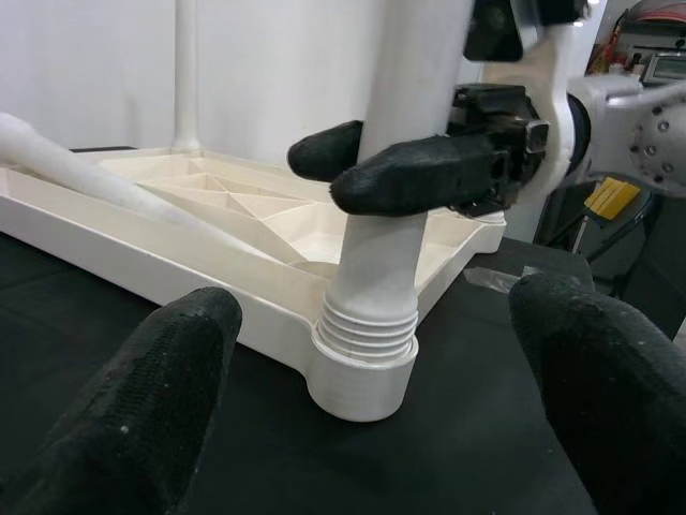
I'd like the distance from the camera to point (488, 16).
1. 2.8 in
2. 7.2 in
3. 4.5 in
2
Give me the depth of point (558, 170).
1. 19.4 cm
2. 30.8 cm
1
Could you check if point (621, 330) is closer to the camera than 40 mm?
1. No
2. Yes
1
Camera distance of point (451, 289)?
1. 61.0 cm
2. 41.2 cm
2
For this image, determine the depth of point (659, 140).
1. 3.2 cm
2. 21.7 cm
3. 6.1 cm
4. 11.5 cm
2
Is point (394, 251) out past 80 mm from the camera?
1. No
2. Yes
2
